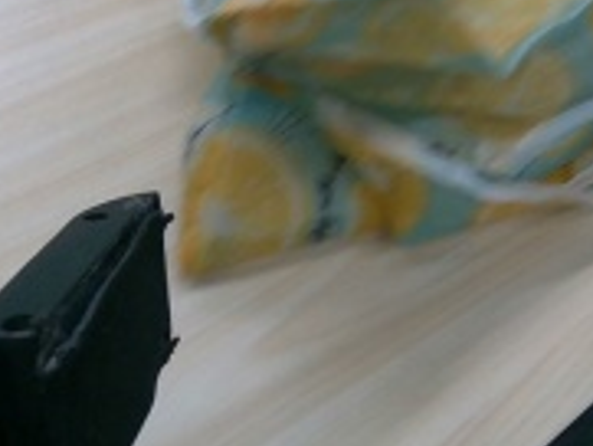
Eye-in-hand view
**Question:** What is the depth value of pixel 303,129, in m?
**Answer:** Looking through the camera, pixel 303,129 is about 0.217 metres away.

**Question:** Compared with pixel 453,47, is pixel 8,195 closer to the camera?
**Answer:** No

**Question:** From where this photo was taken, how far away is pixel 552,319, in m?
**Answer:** The z-distance from the camera to pixel 552,319 is 0.213 metres.

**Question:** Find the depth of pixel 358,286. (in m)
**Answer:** Pixel 358,286 lies at roughly 0.215 metres from the camera.

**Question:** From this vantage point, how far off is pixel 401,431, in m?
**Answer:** Pixel 401,431 has a depth from the camera of 0.192 metres.

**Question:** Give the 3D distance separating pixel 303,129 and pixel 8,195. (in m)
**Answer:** As the crow flies, pixel 303,129 to pixel 8,195 is 0.092 metres.

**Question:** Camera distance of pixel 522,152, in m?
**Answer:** The depth of pixel 522,152 is 0.216 metres.

